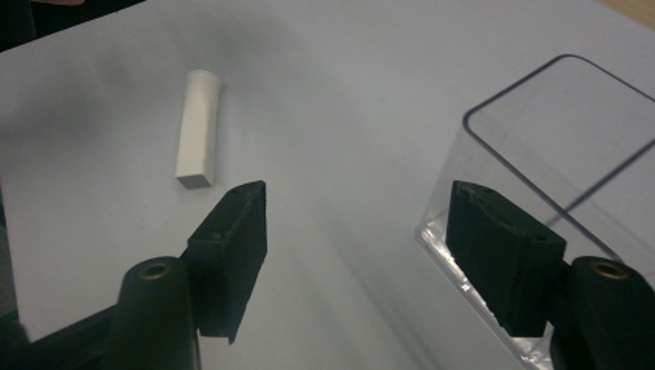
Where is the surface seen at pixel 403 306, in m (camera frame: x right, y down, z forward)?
(0.042, 0.066, 0.182)

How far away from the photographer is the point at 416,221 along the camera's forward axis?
206 millimetres

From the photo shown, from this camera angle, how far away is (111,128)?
0.259 metres

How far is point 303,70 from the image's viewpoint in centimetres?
28.0

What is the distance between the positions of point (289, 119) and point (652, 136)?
0.199 m

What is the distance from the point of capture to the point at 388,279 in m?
0.189

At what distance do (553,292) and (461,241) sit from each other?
0.027 m

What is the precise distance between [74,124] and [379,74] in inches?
9.65

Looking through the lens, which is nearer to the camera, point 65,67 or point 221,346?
point 221,346

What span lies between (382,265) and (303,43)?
0.681 feet

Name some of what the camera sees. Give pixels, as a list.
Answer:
- clear box [555,170]

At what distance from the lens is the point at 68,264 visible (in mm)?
205

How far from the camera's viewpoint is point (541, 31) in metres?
0.286

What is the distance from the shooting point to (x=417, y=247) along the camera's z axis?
19.7 centimetres

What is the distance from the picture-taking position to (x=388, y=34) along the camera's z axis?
0.297 m

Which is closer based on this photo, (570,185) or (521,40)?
(570,185)

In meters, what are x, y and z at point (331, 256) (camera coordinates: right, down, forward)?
(0.003, 0.043, 0.198)

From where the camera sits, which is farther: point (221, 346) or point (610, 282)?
point (221, 346)
